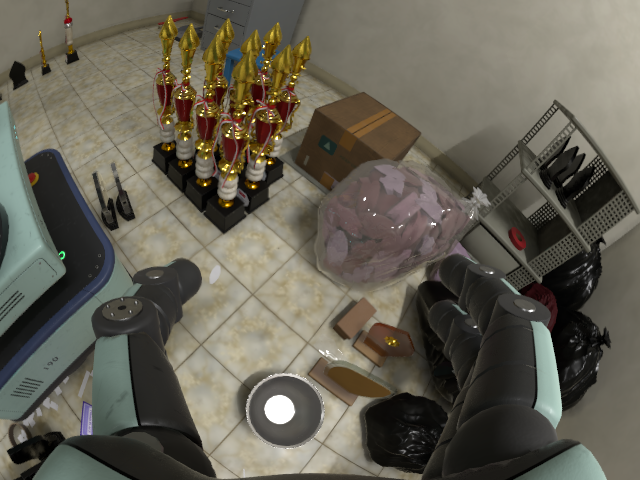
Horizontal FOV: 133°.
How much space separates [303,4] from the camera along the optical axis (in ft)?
4.228

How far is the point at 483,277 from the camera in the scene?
4.36 inches

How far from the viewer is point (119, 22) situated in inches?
49.68

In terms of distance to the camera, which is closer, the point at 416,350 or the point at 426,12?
the point at 416,350

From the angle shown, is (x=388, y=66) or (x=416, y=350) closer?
(x=416, y=350)

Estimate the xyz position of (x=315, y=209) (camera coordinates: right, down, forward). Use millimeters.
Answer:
(-16, -108, 973)

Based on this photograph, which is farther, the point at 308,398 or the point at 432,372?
the point at 432,372

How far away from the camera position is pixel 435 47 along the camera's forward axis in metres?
1.093

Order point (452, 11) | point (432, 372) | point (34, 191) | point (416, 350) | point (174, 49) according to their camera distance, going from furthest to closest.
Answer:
1. point (174, 49)
2. point (452, 11)
3. point (416, 350)
4. point (432, 372)
5. point (34, 191)

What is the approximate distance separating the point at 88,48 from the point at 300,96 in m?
1.678

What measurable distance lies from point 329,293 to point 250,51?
66.4cm

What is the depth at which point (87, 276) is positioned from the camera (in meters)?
0.366

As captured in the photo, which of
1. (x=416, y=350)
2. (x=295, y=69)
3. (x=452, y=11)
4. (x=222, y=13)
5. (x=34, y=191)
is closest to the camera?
(x=34, y=191)

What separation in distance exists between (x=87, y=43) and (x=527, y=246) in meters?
3.050

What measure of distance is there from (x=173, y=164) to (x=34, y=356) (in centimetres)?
68.5

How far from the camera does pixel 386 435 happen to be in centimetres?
54.0

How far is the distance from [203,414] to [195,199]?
61.5 cm

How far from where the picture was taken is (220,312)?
67.5 cm

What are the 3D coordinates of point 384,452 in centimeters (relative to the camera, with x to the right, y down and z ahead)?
(16.1, 52.9, 53.2)

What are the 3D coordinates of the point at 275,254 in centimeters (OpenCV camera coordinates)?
(-13.4, 4.4, 82.4)

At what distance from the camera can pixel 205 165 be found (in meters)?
0.704

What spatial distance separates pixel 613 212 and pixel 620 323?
593mm

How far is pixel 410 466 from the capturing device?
0.510 meters
